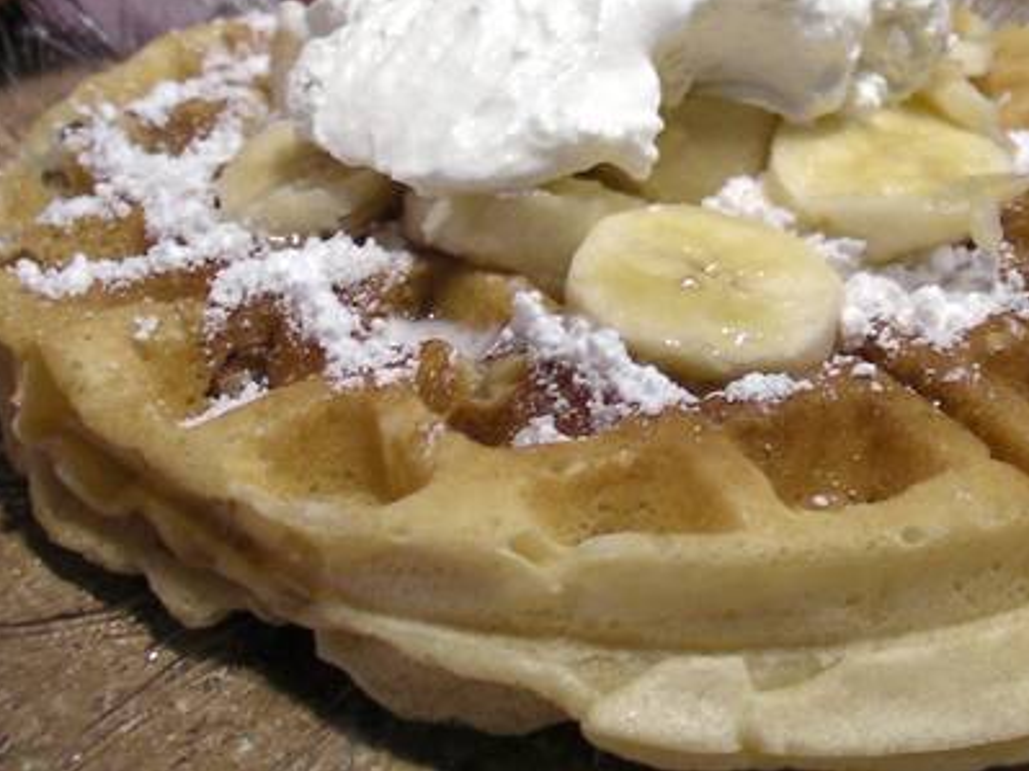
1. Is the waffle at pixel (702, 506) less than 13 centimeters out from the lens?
nope
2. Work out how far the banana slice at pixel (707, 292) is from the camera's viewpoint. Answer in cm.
roughly 32.9 centimeters
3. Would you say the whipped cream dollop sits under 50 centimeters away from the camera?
yep
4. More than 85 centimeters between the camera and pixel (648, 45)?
nope
